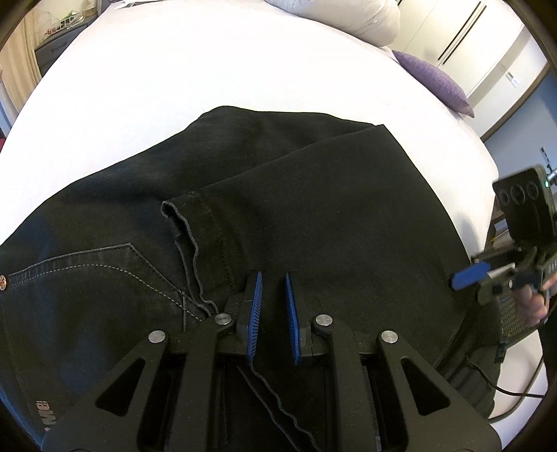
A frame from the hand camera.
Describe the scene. Dark jeans with pale stitching lie partly folded on a white bed, with a light pillow and a purple cushion at the far side. Black gripper fingers with blue parts reach in from the bottom, and another black gripper with blue tips is at the right edge.
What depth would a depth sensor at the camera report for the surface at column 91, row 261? 10.4 cm
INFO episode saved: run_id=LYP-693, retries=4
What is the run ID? The run ID is LYP-693.
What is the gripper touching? Dark jeans
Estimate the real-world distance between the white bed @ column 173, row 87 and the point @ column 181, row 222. 22.1 cm
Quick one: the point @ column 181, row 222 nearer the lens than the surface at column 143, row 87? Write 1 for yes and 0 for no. 1
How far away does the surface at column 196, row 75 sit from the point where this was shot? 24.3 cm
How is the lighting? The scene is brightly lit, with the white bedding looking washed out.
